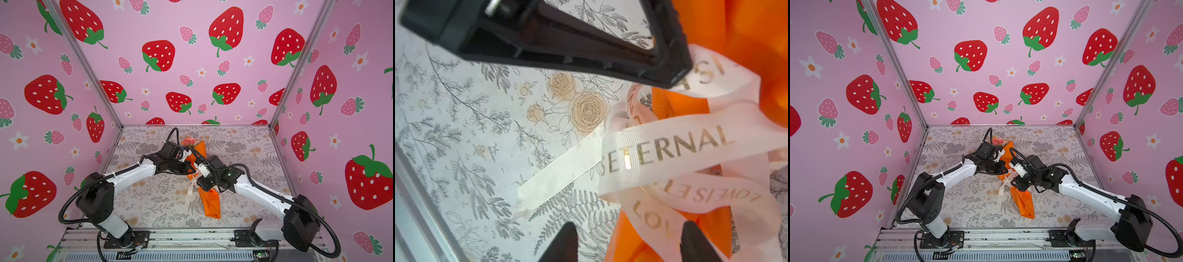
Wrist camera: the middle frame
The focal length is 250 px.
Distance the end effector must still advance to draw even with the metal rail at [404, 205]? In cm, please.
13.0
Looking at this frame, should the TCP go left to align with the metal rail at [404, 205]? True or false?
True
